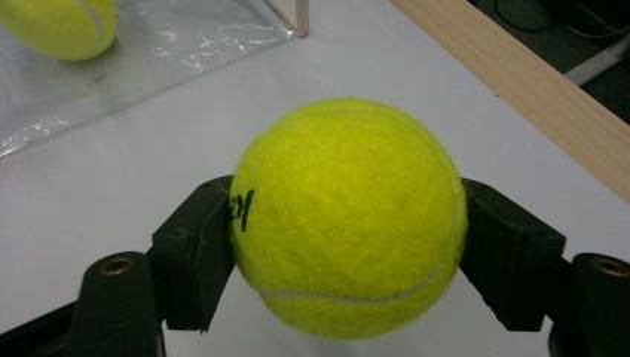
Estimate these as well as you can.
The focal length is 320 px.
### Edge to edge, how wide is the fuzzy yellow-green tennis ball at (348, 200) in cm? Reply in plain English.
5.9 centimeters, roughly.

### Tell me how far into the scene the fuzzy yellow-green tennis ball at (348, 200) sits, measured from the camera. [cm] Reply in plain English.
Roughly 7.1 centimeters.

